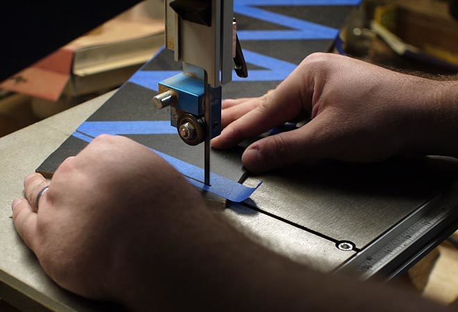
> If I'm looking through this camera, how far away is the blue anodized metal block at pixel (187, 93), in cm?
About 63.3 cm.
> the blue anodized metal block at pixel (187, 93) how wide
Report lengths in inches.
About 1.0 in.
